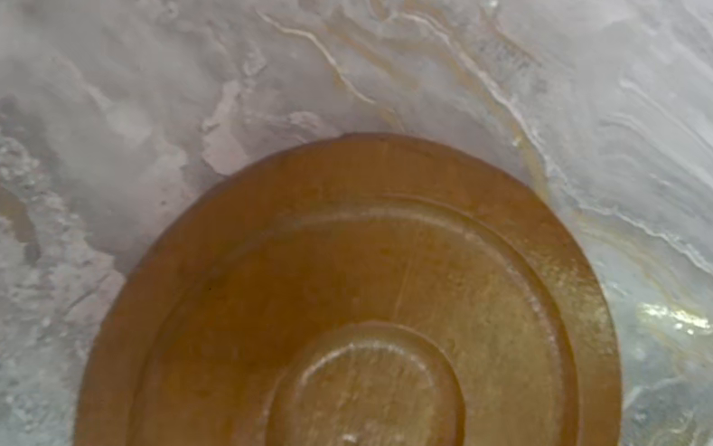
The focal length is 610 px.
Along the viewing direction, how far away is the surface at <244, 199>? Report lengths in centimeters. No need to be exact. 12
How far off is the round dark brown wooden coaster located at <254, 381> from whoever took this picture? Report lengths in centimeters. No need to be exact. 12
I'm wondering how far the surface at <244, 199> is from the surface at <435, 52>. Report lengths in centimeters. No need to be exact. 5
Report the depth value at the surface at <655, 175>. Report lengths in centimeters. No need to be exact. 13
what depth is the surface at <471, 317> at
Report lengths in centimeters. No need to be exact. 12
